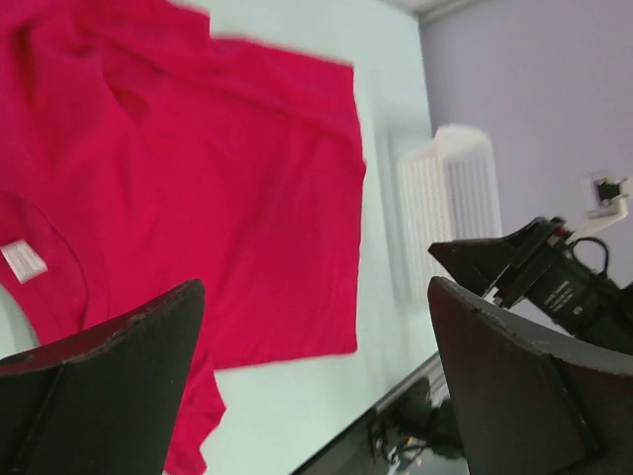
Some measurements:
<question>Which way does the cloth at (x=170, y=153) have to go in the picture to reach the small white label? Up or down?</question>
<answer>Down</answer>
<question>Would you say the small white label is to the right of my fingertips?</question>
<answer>Nope</answer>
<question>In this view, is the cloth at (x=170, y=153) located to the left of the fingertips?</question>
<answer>Yep</answer>
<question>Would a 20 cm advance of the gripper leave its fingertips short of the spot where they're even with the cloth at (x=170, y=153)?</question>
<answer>Yep</answer>
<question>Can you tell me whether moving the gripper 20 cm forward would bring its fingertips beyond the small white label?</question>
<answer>Yep</answer>
